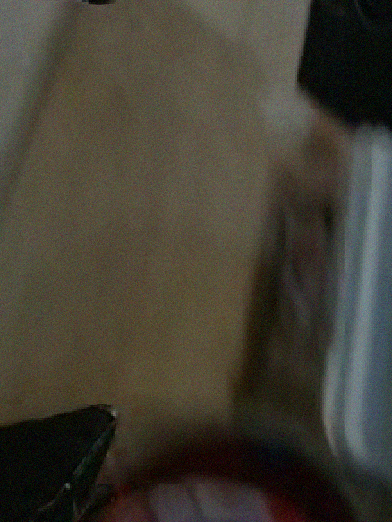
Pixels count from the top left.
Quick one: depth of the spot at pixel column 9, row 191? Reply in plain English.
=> Approximately 29.9 cm.
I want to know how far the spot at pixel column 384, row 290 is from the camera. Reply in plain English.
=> It's 37.9 cm away.
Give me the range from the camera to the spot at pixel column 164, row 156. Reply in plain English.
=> 35.9 cm from the camera.
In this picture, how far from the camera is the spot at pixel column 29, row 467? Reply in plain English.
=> It's 9.2 cm away.
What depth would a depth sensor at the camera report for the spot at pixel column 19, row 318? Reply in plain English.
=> Estimated at 29.1 cm.
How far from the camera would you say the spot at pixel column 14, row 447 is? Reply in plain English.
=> Depth: 9.7 cm.
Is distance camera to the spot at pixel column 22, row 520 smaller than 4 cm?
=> No.
